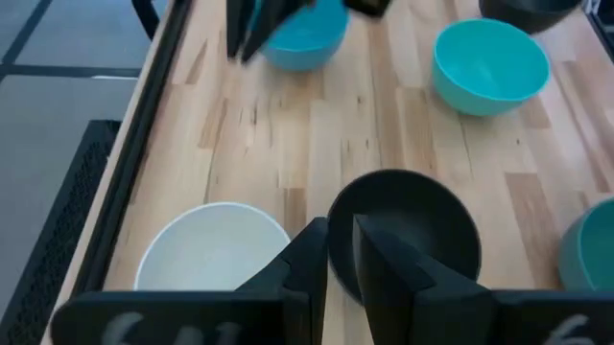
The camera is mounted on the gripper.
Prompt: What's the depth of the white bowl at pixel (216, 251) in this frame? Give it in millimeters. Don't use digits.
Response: Three hundred forty-nine millimetres.

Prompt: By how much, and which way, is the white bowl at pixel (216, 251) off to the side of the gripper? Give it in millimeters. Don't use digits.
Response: Left: one hundred sixteen millimetres.

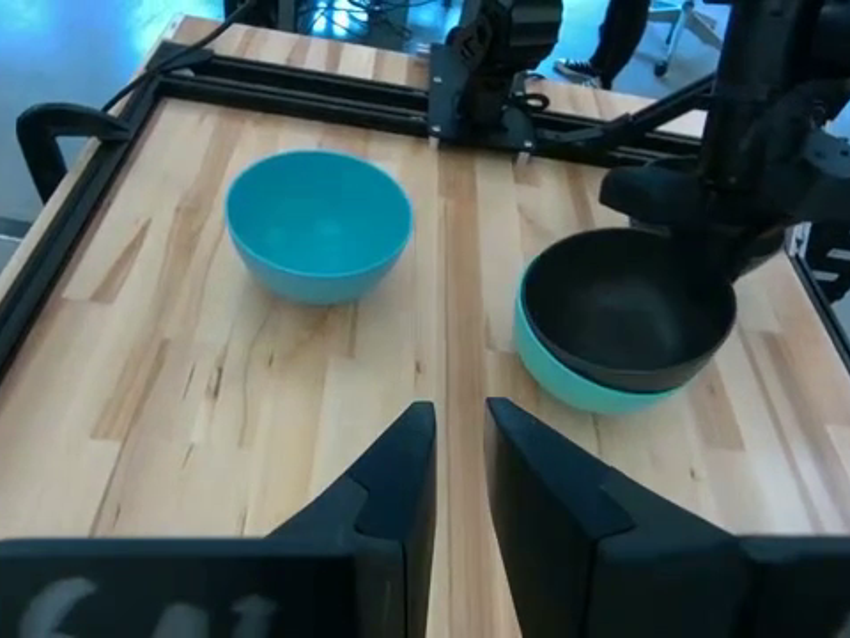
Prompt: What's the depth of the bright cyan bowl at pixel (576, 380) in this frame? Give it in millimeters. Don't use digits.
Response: Four hundred thirteen millimetres.

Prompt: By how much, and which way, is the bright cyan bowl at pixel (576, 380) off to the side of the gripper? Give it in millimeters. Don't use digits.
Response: Right: one hundred thirteen millimetres.

